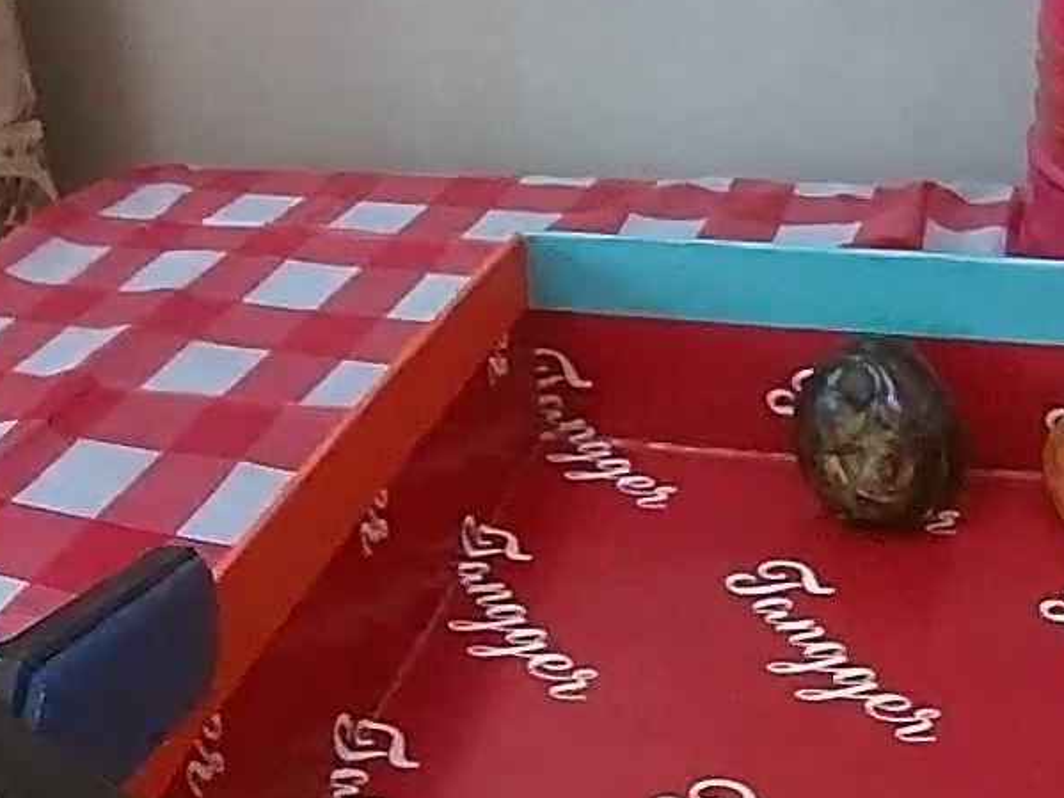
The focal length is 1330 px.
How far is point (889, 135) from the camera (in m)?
0.538
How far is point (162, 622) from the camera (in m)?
0.119
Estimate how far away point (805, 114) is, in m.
0.544
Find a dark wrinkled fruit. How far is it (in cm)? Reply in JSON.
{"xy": [880, 436], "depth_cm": 29.2}
